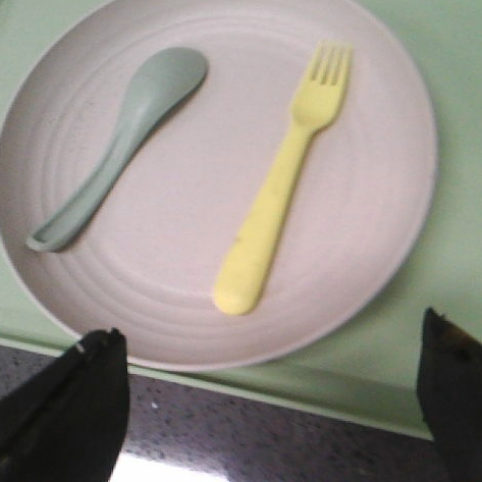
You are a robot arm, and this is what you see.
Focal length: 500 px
- Suppose the plate @ <137, 275> gets bumped rightward in the photo. Does that move it toward the centre?
- Yes
- Which half of the photo would you search to find the part of the plate @ <137, 275>, left or right?
- Left
